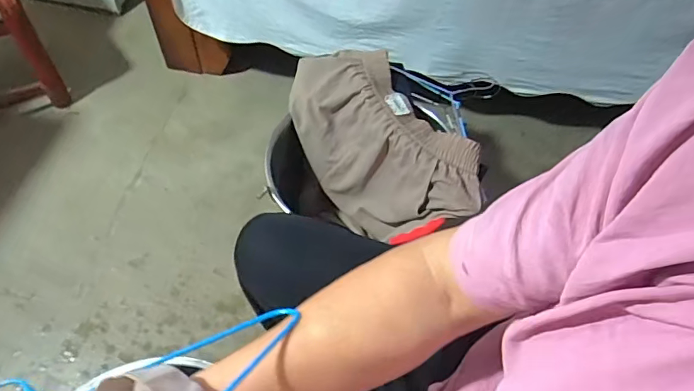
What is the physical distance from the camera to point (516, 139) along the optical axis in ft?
4.227

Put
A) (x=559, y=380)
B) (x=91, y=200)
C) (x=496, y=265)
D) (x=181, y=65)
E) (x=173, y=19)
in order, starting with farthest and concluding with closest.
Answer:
1. (x=181, y=65)
2. (x=173, y=19)
3. (x=91, y=200)
4. (x=496, y=265)
5. (x=559, y=380)

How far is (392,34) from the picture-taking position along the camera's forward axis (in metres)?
1.059

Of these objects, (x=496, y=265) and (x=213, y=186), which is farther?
(x=213, y=186)

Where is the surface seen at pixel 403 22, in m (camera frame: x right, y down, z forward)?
(0.122, -0.372, 1.038)

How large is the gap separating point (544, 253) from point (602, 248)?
0.042 m

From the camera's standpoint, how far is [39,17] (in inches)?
48.66

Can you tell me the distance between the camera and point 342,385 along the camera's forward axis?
1.119ft

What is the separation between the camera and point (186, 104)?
4.167ft

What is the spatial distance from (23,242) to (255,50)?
0.676 meters

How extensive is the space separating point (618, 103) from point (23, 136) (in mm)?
1394

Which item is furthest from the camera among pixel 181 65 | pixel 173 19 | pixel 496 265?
pixel 181 65

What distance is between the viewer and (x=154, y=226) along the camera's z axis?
105.5 centimetres

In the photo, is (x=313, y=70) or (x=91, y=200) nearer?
(x=313, y=70)

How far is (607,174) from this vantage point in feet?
0.837

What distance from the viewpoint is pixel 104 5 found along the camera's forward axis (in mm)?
1379

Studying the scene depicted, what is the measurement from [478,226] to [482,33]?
31.44 inches

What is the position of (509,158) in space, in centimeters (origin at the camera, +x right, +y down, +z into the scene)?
(43.9, -9.9, 130.2)

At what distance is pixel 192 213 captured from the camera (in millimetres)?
1065

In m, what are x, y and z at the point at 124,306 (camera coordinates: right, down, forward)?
(-0.430, 0.215, 0.933)

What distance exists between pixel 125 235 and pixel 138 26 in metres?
0.578

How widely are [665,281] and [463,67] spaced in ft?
3.068

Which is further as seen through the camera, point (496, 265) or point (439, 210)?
point (439, 210)
